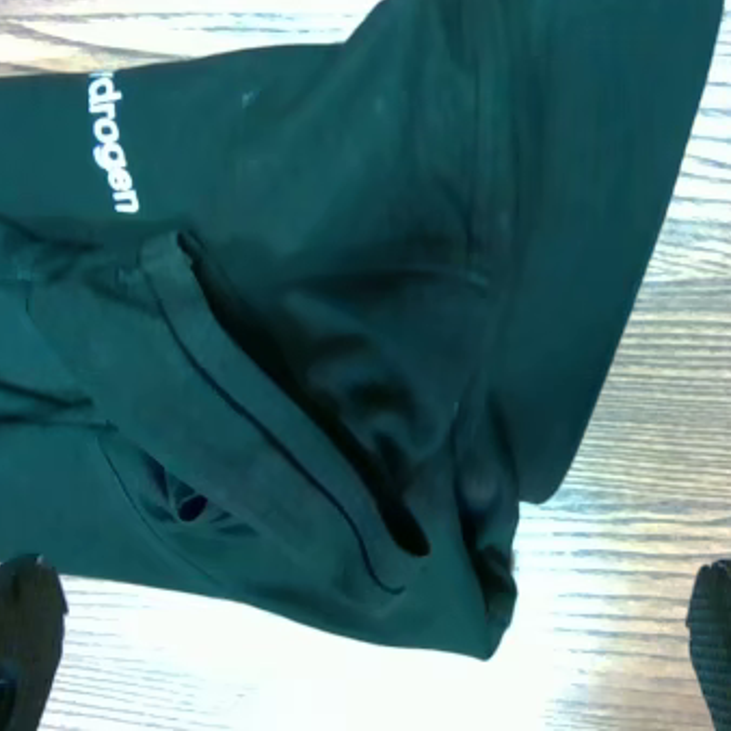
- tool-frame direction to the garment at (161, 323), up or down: down
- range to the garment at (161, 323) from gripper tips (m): 0.186
